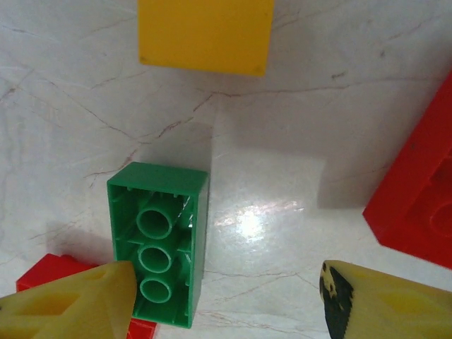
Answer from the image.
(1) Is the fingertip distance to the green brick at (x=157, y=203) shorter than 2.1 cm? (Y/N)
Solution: N
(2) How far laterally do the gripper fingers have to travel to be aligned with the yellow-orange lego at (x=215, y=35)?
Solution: Left by 0.3 cm
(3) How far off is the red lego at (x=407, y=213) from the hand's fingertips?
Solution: Approx. 6.0 cm
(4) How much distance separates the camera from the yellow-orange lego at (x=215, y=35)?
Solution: Approx. 6.4 cm
